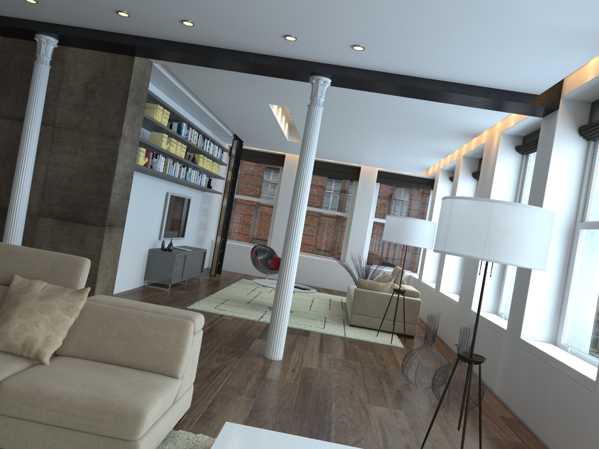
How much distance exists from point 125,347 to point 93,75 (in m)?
3.76

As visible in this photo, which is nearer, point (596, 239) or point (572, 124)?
point (596, 239)

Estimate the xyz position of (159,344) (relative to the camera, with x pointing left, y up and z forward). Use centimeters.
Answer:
(83, -71, 308)

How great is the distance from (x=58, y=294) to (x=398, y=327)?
18.2ft

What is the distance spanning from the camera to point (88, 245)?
5693 mm

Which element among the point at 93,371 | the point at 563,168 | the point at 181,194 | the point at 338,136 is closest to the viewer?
the point at 93,371

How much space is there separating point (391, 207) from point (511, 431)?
8.56 metres

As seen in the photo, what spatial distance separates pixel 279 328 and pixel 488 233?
271cm

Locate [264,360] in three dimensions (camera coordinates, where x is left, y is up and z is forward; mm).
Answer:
(351, -1349, 5146)

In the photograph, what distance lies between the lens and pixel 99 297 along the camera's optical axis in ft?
11.1

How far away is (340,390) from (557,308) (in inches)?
87.5

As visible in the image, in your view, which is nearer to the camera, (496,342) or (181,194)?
(496,342)

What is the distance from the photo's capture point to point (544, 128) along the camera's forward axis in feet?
17.1

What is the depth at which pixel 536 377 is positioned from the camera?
445 cm

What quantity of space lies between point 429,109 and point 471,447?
383 centimetres

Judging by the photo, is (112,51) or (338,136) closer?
(112,51)

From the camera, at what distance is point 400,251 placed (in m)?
12.5

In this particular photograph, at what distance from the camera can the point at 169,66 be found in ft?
20.4

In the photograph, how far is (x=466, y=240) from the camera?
124 inches

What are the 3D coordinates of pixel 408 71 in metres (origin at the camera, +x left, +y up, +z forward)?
(-1.03, 1.45, 4.93)

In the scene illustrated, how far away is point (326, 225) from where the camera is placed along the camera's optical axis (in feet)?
41.4

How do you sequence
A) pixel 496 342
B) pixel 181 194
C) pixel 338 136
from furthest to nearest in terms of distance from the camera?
1. pixel 181 194
2. pixel 338 136
3. pixel 496 342

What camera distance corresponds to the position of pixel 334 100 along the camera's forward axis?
21.4ft
